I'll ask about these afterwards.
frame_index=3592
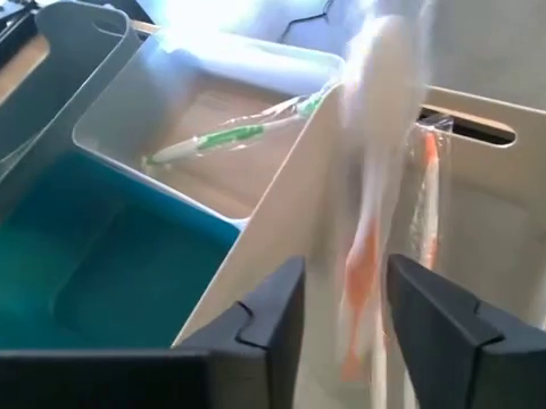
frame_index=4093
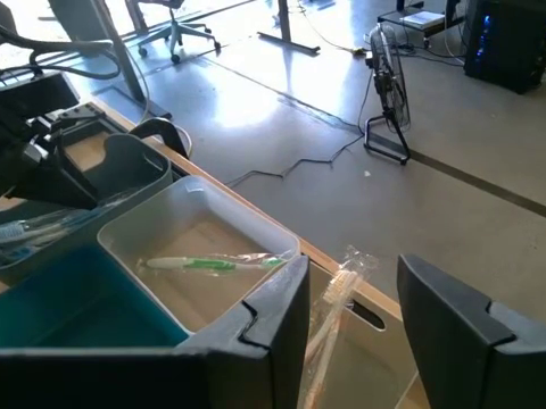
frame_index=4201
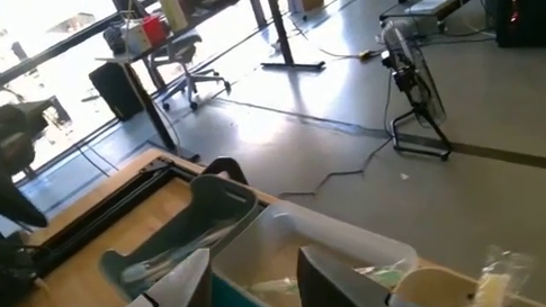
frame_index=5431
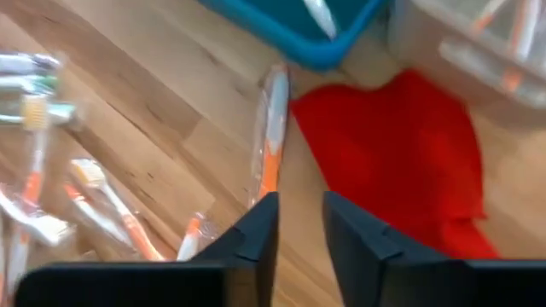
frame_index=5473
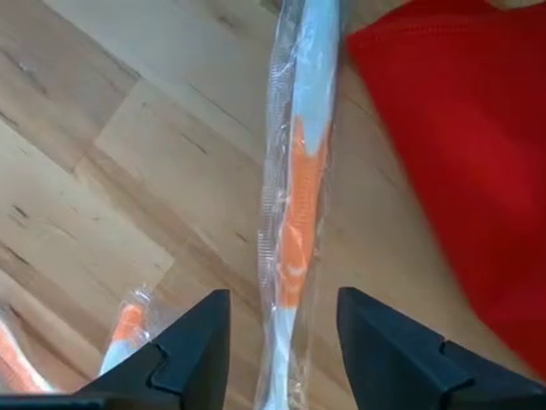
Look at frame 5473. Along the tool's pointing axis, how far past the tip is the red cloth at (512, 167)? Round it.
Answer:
In the gripper's forward direction, the gap from the tips to the red cloth at (512, 167) measures 1 in.
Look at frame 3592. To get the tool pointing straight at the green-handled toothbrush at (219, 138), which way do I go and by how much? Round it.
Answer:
Centering the claw on the green-handled toothbrush at (219, 138) means moving it 3 in left and 0 in up.
